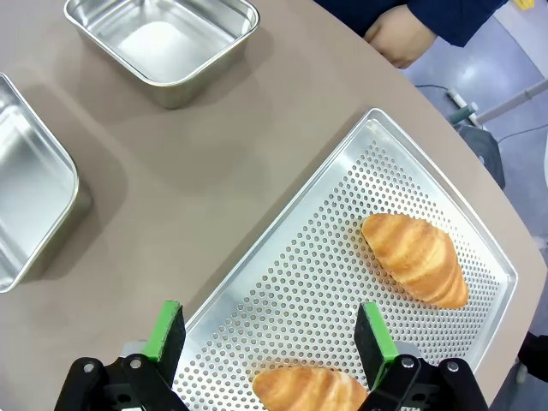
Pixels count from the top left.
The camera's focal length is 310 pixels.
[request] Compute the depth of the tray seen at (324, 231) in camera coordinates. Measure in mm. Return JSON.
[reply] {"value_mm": 278}
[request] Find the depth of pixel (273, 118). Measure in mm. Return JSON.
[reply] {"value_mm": 285}
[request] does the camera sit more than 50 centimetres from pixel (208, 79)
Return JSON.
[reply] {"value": false}
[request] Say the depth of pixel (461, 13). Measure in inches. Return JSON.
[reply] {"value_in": 11.6}
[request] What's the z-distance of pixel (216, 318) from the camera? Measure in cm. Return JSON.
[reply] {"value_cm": 24.8}
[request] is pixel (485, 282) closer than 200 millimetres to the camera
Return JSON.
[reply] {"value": false}
